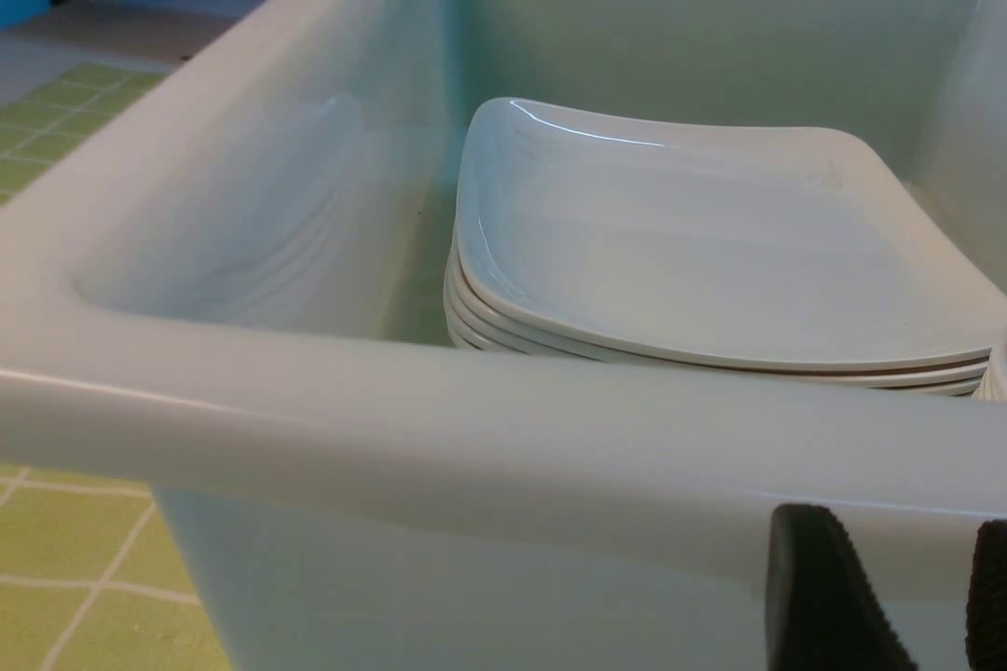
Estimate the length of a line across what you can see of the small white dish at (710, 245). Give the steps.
Physical size ~ 23.5 cm
Opposite edges: (457, 217), (973, 266)
Size in the image = sqrt((973 - 457)**2 + (266 - 217)**2) = 518 px
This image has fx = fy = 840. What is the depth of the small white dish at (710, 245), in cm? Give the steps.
Depth = focal length * physical size / size in the image = 840 * 23.5 / 518 = 38.1 cm
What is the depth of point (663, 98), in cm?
56.1
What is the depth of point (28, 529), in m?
0.28
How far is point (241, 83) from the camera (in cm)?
21.9
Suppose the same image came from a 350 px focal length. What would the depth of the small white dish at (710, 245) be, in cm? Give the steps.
Depth = focal length * physical size / size in the image = 350 * 23.5 / 518 = 15.9 cm
